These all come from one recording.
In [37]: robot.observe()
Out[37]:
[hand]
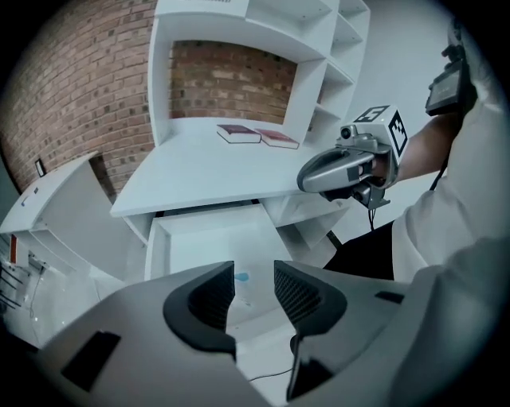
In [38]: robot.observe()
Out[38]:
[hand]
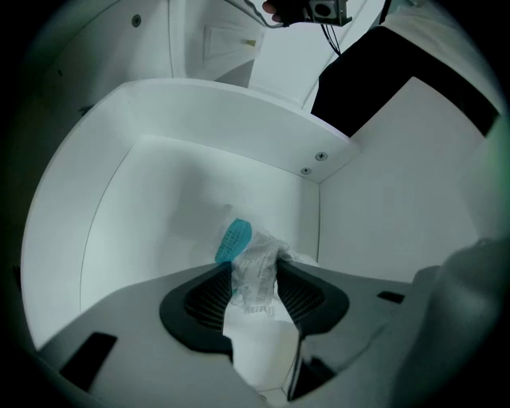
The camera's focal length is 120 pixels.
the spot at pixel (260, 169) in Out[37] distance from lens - 35 cm
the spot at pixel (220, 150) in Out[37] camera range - 40 cm
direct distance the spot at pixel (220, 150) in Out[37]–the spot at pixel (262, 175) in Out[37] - 20 cm
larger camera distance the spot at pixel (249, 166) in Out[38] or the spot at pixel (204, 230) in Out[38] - The spot at pixel (249, 166) in Out[38]
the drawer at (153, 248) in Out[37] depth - 24 cm
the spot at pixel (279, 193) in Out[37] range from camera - 29 cm
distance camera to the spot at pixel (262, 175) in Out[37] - 33 cm
